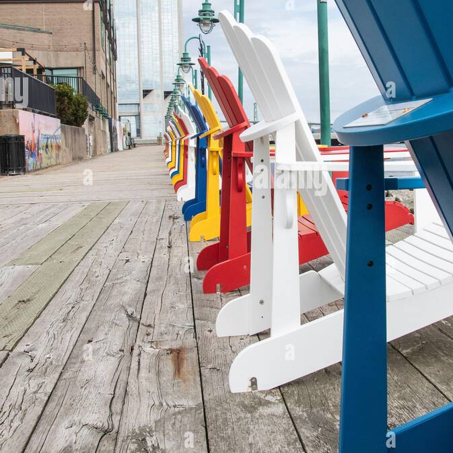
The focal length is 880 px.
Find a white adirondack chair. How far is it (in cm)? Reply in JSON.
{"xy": [275, 244], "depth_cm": 209.5}
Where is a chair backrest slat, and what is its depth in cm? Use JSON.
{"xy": [283, 106], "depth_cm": 214.9}
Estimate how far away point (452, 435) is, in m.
1.499
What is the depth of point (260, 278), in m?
2.361
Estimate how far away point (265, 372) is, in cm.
198.8
